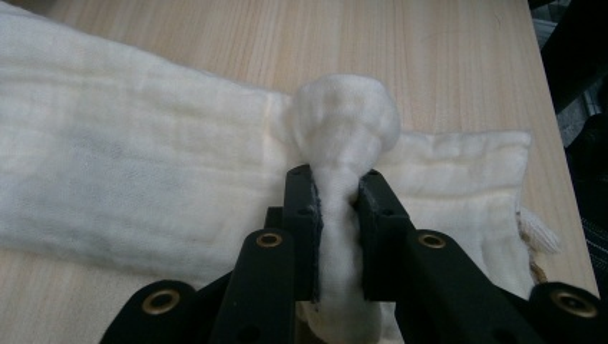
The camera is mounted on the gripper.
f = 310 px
Point (188, 55) closer than point (481, 241)? (Y/N)
=> N
how far away is the cloth @ (144, 165) from the camera in this shot
Use inches.
=> 4.5
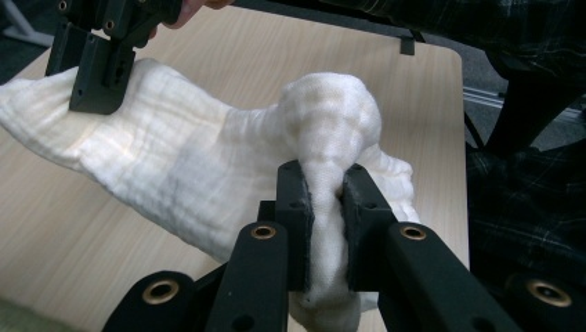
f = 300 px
Point (413, 91) closer than point (306, 111)? (Y/N)
=> N
how far away is point (337, 57) from the camera in this shot
Use inches.
=> 17.8
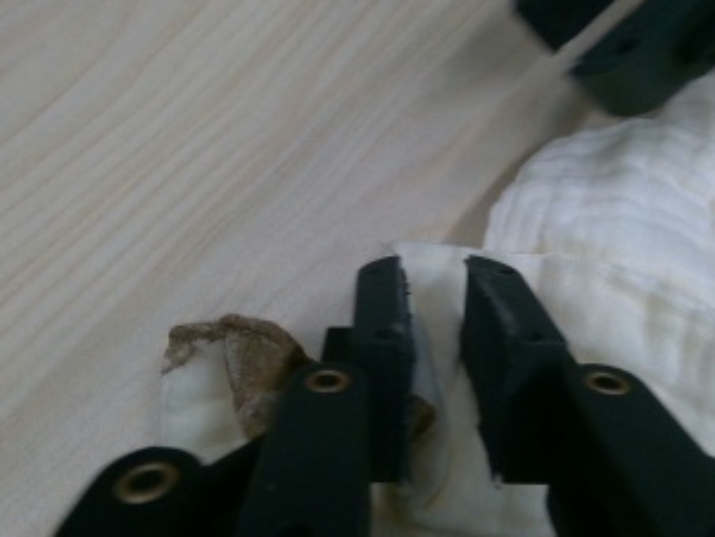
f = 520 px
Point (8, 374) closer than point (654, 512)? (Y/N)
=> N
how far away is point (179, 321) from the camera in this shot
Use inches.
=> 5.1
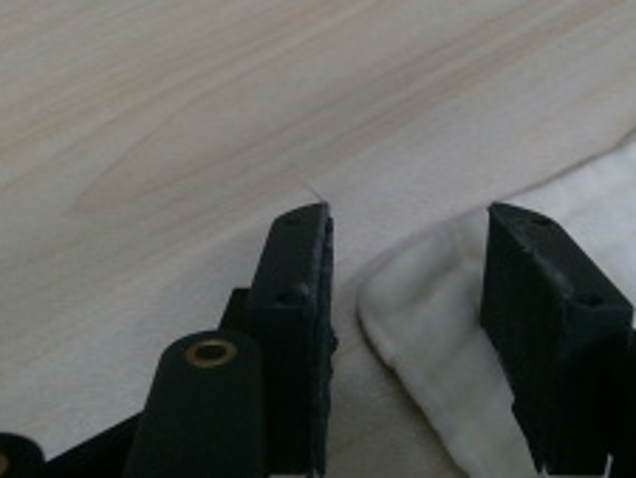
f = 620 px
how far away is point (100, 247) from the camera in this shot
Use inches.
=> 4.8
